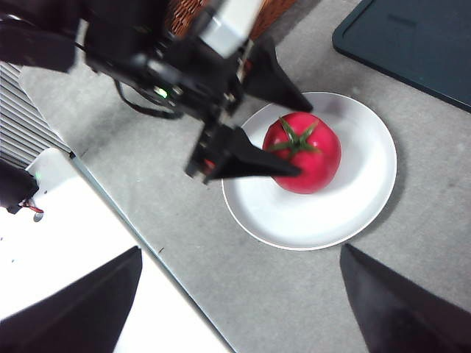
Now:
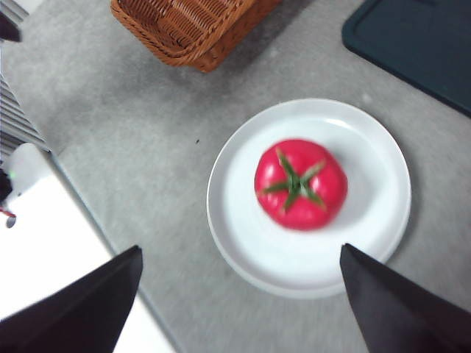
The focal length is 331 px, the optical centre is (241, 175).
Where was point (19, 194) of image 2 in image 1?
[45, 192]
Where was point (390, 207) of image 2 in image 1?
[381, 175]
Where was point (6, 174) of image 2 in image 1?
[33, 175]
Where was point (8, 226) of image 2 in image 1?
[35, 220]
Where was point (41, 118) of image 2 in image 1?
[64, 125]
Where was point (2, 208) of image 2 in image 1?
[29, 204]
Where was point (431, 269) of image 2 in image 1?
[419, 223]
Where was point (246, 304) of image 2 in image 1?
[260, 267]
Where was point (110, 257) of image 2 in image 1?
[134, 239]
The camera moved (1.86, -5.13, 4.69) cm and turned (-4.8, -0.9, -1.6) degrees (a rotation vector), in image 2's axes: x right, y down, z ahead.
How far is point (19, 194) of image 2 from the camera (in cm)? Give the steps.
In image 1: (45, 192)
Lens distortion: small
Corrected for the turn = (45, 192) rotated by (4.8, 0.9, 1.6) degrees = (52, 159)
Shift in y = 159 − 194 = -35 px
Pixels from centre = 159 − 175 = -16 px
Depth = (focal length × move down − pixels from centre × move ahead) / shift = (331 × (-5.13) − (-16) × 4.69) / (-35) = (-1698.03 − (-75.04)) / (-35) = -1622.99 / (-35) = 46.4 cm
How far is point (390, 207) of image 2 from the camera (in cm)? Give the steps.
In image 1: (381, 175)
Lens distortion: small
Corrected for the turn = (381, 175) rotated by (4.8, 0.9, 1.6) degrees = (388, 151)
Shift in y = 151 − 207 = -56 px
Pixels from centre = 151 − 175 = -24 px
Depth = (focal length × move down − pixels from centre × move ahead) / shift = (331 × (-5.13) − (-24) × 4.69) / (-56) = (-1698.03 − (-112.56)) / (-56) = -1585.47 / (-56) = 28.3 cm
